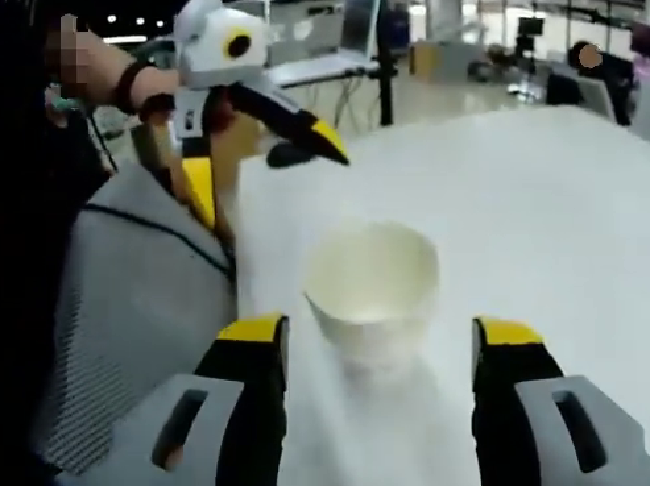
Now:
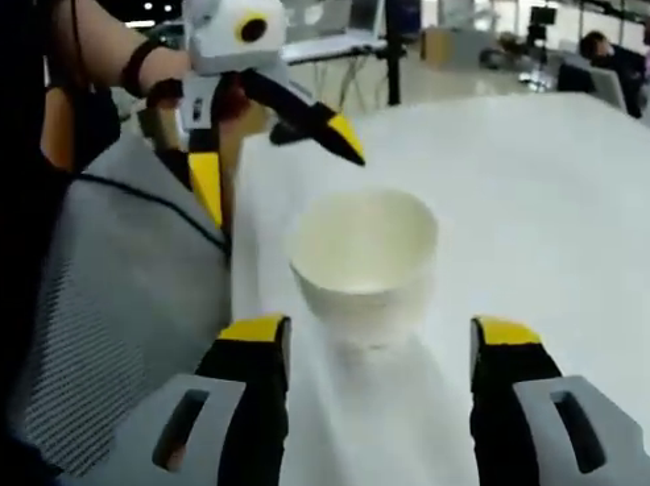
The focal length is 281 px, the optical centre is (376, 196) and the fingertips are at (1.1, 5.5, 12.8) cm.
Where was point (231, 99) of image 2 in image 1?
[220, 114]
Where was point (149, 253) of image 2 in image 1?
[157, 281]
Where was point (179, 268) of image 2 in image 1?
[186, 292]
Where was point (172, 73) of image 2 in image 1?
[163, 88]
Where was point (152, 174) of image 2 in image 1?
[153, 202]
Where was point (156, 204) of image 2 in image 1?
[160, 232]
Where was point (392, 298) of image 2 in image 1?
[398, 326]
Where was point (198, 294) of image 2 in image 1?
[204, 317]
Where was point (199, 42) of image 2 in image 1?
[189, 58]
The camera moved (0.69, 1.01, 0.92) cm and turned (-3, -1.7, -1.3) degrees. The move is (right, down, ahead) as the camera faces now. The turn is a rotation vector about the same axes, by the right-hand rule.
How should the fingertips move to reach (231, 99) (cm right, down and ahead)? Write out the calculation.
Same point in image 1: (220, 114)
Lens distortion: too large to triangulate
Depth ≈ 22.1 cm
Right of the camera ≈ -13.3 cm
Down from the camera ≈ -8.9 cm
Offset = (right, down, depth) - fingertips = (-13.3, -8.9, 22.1) - (1.1, 5.5, 12.8) = (-14.4, -14.4, 9.3) cm
Between the fingers? no
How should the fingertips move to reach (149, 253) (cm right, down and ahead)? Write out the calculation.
Same point in image 1: (157, 281)
Lens distortion: large, but it has little effect on this depth
With the camera's turn undone = (157, 281) rotated by (3, 1.7, 1.3) degrees = (171, 259)
Parallax in x = 171 - 149 = 22 px
Pixels from centre = 171 - 376 = -205 px
Depth = (focal length × move right - pixels from centre × move ahead) / parallax = (281 × 0.69 - (-205) × 0.92) / 22 = (193.89 - (-188.6)) / 22 = 382.49 / 22 = 17.4 cm
Right of the camera ≈ -18.9 cm
Down from the camera ≈ 4.8 cm
Offset = (right, down, depth) - fingertips = (-18.9, 4.8, 17.4) - (1.1, 5.5, 12.8) = (-20.0, -0.7, 4.6) cm
Between the fingers? no
